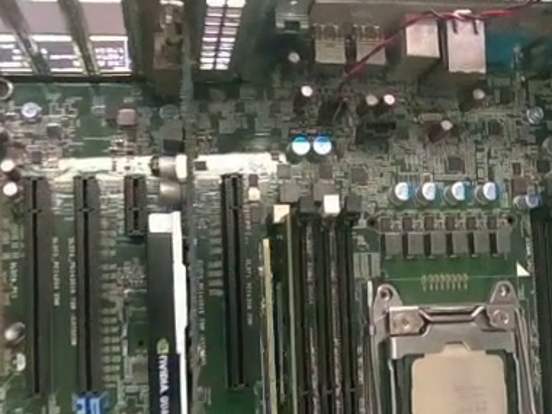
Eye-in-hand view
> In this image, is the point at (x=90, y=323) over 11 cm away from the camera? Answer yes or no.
yes
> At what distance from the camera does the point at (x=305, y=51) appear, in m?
0.259 m
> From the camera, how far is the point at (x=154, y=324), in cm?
16.9 cm
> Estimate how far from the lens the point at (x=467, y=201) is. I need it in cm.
27.0 cm
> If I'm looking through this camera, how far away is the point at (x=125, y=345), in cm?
23.2 cm
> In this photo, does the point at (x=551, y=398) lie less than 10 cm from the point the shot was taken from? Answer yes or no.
no
